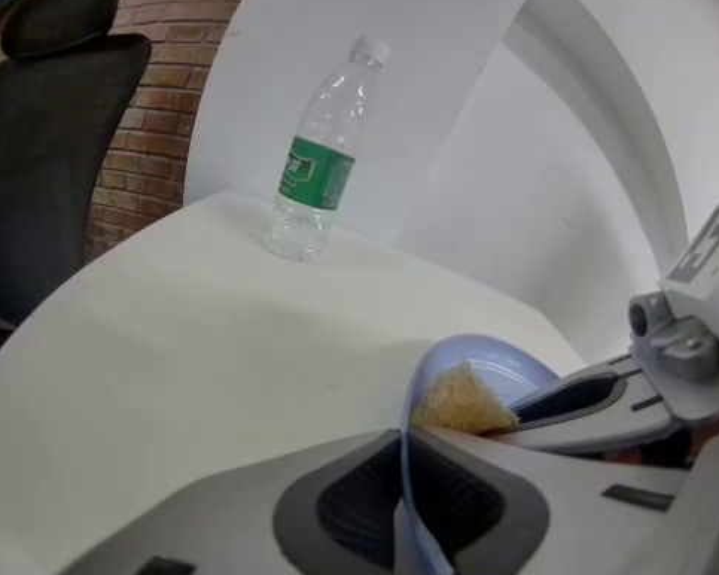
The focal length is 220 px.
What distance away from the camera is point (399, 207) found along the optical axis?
1.299ft

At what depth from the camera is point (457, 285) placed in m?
0.404

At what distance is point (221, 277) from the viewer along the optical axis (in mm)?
188

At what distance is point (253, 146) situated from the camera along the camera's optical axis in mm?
338

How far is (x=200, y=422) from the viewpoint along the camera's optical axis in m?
0.091

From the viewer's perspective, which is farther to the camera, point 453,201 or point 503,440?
point 453,201

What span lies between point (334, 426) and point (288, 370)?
0.047m

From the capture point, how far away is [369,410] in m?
0.131

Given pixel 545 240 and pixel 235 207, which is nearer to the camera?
pixel 235 207

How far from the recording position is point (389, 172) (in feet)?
1.194

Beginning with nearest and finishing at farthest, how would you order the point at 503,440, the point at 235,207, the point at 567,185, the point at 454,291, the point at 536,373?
the point at 503,440, the point at 536,373, the point at 235,207, the point at 454,291, the point at 567,185

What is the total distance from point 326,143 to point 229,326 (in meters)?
0.172

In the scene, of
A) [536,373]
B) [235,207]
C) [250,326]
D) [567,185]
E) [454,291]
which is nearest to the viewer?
[250,326]

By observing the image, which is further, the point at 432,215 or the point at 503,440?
the point at 432,215

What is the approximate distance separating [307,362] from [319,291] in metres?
0.090

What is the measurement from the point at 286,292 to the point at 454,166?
21.68 inches

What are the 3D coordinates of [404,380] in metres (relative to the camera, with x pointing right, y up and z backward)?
(0.034, -0.073, -0.163)

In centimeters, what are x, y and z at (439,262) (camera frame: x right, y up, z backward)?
(24.7, 8.1, -66.6)

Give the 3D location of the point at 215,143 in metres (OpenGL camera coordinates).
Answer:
(-0.247, 0.248, -0.328)

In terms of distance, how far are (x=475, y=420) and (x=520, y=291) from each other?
0.827 meters

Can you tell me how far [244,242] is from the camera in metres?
0.251

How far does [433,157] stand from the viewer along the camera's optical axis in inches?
13.73

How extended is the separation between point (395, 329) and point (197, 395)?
0.557 feet
